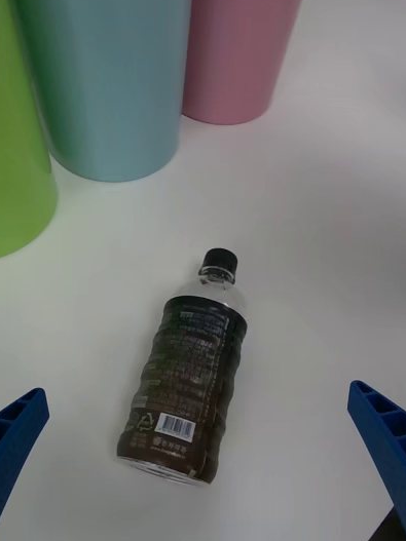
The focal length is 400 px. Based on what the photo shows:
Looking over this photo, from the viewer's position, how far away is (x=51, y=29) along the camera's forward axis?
31.8 cm

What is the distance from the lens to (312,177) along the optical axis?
47.7cm

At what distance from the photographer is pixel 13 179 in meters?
0.332

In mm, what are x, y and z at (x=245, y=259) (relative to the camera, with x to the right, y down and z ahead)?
(42, -11, 400)

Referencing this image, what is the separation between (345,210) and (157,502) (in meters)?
0.342

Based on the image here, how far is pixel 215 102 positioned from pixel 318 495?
16.93 inches

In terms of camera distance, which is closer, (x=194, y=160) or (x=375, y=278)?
(x=375, y=278)

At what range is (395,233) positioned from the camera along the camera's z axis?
43.0 cm

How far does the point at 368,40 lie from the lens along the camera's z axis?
68.4 centimetres

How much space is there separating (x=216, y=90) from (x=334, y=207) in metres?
0.197

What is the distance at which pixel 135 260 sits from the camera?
392 mm

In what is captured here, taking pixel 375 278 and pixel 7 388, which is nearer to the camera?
pixel 7 388

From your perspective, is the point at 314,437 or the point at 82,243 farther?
the point at 82,243

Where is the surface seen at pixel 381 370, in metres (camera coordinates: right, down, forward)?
(0.151, 0.084, 0.337)

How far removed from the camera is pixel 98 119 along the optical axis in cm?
38.3

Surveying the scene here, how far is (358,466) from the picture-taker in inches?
11.50

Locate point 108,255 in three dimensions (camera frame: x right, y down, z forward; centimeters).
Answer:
(-9.2, -1.5, 39.4)

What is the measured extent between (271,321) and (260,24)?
308 mm

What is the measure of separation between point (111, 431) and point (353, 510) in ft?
0.591

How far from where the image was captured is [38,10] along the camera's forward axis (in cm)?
31.0

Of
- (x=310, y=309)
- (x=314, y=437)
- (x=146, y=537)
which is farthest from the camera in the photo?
(x=310, y=309)

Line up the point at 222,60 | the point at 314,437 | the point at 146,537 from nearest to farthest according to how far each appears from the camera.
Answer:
the point at 146,537 < the point at 314,437 < the point at 222,60

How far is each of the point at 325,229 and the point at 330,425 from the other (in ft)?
0.673
